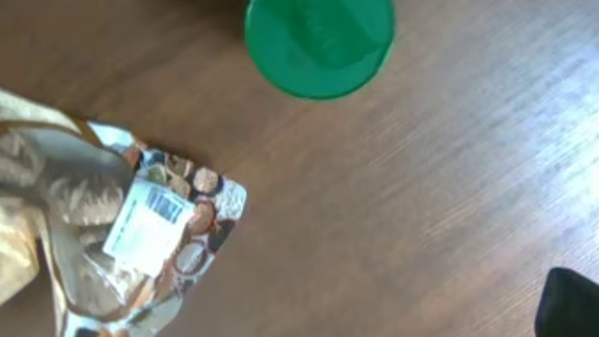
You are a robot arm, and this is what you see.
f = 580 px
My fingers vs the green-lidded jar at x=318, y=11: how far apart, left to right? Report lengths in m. 0.030 m to the right
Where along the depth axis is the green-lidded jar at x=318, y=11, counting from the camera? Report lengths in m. around 0.248 m
